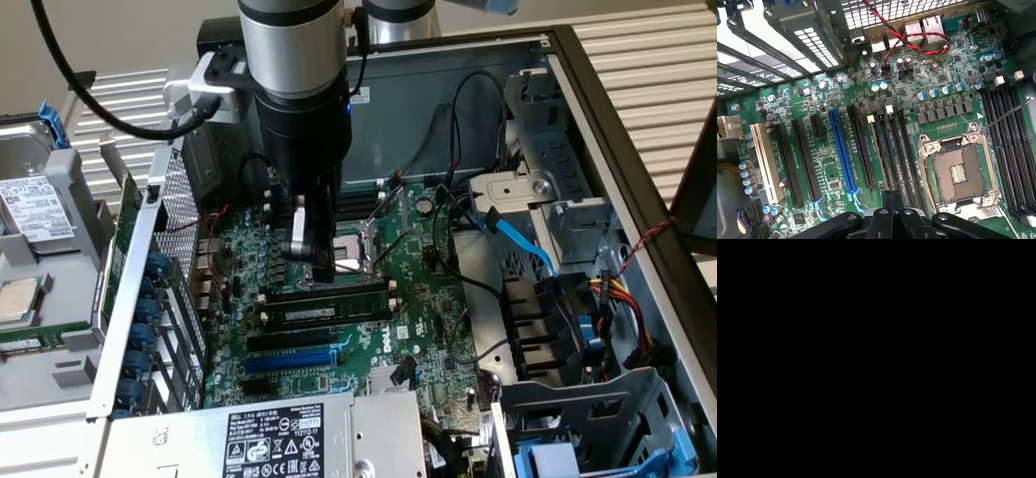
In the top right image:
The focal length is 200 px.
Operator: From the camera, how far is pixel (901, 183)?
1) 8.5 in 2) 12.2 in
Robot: 1) 8.5 in
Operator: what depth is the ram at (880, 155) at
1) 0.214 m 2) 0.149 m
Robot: 1) 0.214 m
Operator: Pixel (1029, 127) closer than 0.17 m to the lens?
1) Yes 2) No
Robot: 2) No
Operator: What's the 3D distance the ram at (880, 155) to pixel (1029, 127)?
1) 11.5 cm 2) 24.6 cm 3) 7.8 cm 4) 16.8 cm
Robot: 4) 16.8 cm
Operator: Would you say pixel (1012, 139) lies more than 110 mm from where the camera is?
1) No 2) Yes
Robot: 2) Yes
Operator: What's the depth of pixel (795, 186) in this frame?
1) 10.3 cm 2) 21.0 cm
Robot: 2) 21.0 cm
